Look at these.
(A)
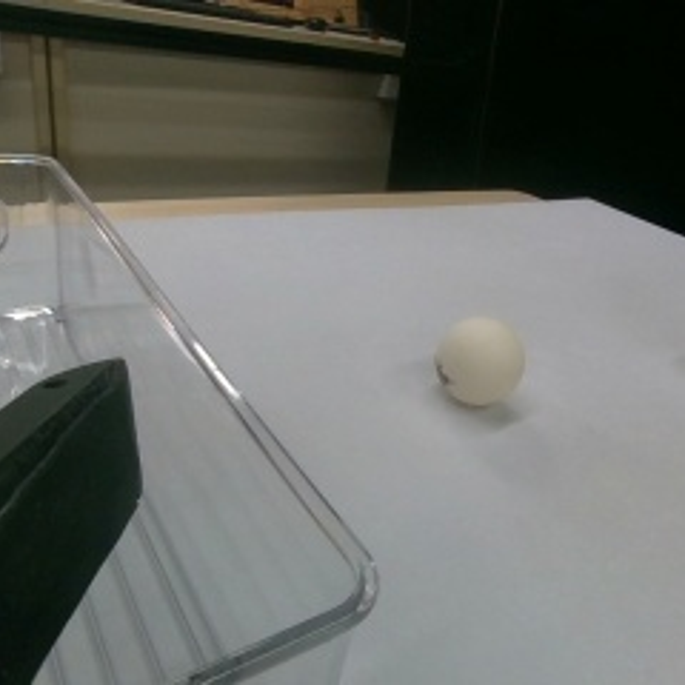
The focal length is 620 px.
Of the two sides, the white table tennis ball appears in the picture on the right.
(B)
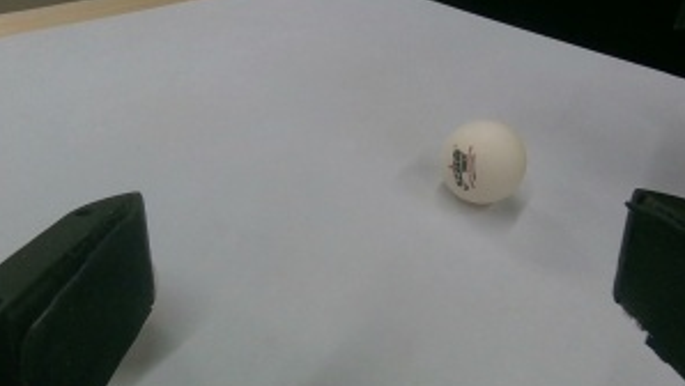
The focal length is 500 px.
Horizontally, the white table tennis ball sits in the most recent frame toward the right.
